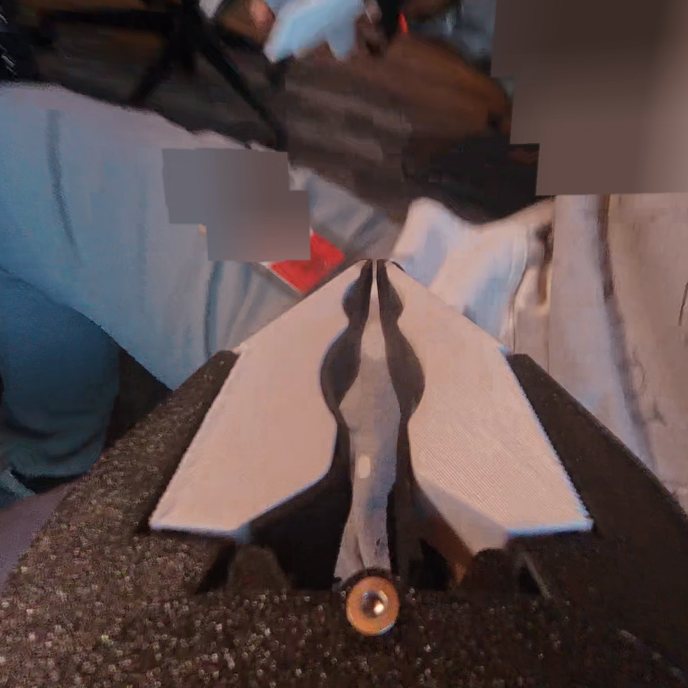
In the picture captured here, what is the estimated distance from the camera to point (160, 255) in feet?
1.15

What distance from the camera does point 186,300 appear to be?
1.128 ft

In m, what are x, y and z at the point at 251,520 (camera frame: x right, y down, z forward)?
(-0.012, 0.025, 0.068)

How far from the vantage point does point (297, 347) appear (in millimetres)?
99

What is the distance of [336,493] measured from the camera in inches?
2.86

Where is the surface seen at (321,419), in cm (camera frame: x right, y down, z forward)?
(-0.3, 1.3, 8.3)

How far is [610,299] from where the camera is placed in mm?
197

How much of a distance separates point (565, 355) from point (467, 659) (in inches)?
7.09

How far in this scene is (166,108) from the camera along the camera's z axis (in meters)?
1.24

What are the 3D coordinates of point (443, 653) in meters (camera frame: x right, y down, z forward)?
(0.011, 0.032, 0.050)

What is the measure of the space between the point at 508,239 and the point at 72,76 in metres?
1.38

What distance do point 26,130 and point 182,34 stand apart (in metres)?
0.95

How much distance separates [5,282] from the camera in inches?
16.43

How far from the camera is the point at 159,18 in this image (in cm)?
113.6

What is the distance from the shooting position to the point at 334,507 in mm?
73

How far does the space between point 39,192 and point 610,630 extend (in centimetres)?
43.2
